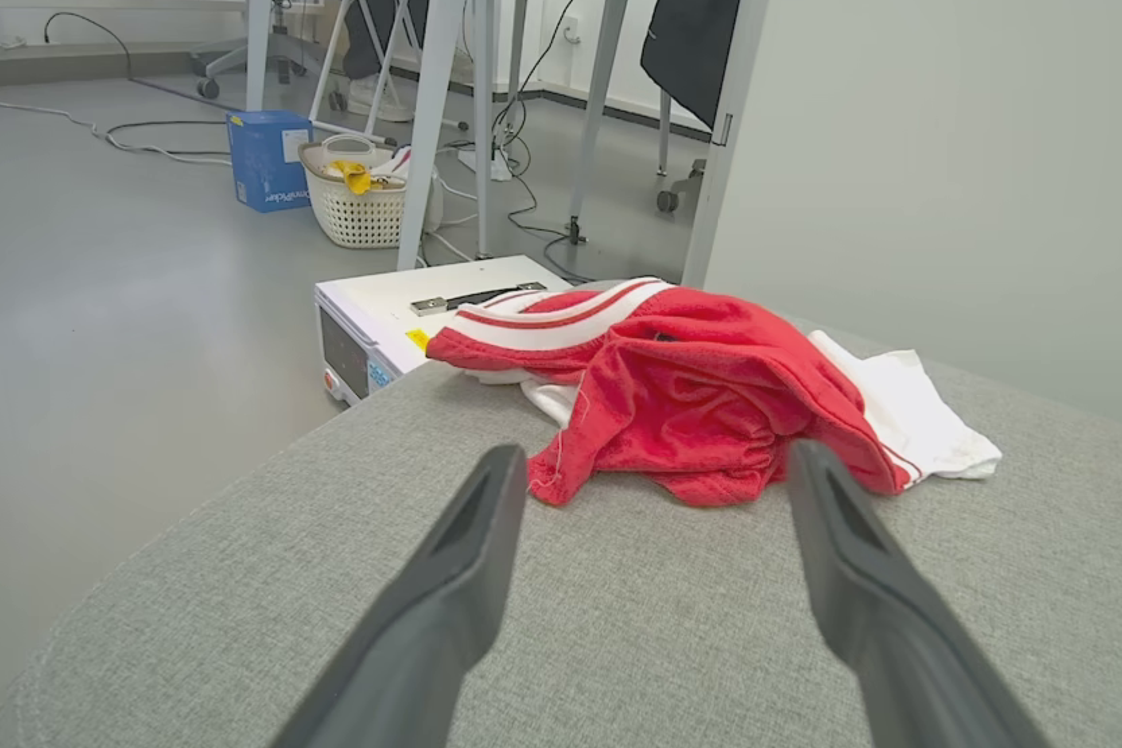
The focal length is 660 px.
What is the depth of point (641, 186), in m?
1.942
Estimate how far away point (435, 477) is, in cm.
28.7
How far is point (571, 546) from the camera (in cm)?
26.1
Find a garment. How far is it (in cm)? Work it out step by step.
Position in the image: (676, 378)
Opposite edges: (713, 294), (713, 504)
Size in the image = 504 - 294 = 210 px
Physical size ≈ 9.3 cm
Distance from the camera = focal length · physical size / size in the image = 660 · 9.3 / 210 = 29.2 cm
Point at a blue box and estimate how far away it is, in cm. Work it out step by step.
Position in the image: (270, 131)
Opposite edges: (269, 111), (269, 210)
Size in the image = 210 - 111 = 99 px
Physical size ≈ 18.9 cm
Distance from the camera = focal length · physical size / size in the image = 660 · 18.9 / 99 = 126.0 cm
